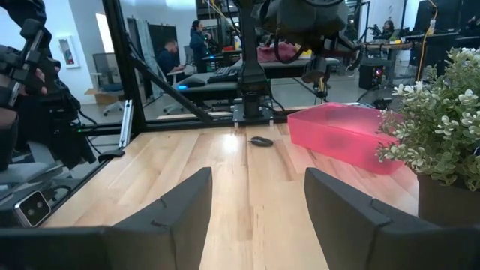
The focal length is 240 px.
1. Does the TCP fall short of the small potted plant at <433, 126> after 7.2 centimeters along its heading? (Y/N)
Y.
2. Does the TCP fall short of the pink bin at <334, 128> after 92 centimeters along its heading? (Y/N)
N.
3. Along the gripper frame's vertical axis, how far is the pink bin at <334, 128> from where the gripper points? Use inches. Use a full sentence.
In the tool frame, the vertical correction needed to align with the pink bin at <334, 128> is 3.9 inches down.
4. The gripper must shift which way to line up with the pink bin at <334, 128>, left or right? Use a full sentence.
Horizontally, the pink bin at <334, 128> is offset from the gripper to the right.
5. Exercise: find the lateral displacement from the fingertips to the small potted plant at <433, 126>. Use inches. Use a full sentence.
The left-right offset of the small potted plant at <433, 126> with respect to the end effector is 7.4 inches right.
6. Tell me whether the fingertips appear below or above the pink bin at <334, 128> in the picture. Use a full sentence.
The fingertips appear below the pink bin at <334, 128> in the picture.
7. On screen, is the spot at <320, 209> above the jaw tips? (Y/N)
N.
